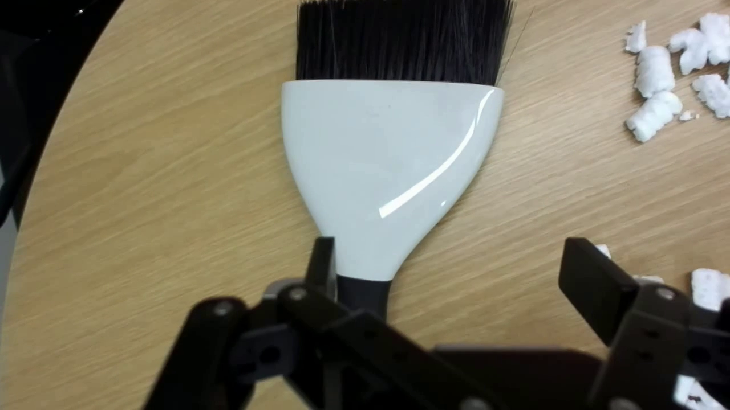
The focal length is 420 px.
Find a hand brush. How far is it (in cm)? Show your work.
Position in the image: (391, 100)
Edge pixels: (284, 142), (481, 162)
Apparent span = √((481 - 284)² + (162 - 142)²) = 198 px
Actual span ≈ 12.7 cm
Distance from the camera = focal length · actual span / apparent span = 420 · 12.7 / 198 = 26.9 cm
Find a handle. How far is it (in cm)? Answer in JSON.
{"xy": [361, 292], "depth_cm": 25.1}
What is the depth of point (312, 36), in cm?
28.8
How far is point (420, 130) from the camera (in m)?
0.25
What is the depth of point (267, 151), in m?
0.31
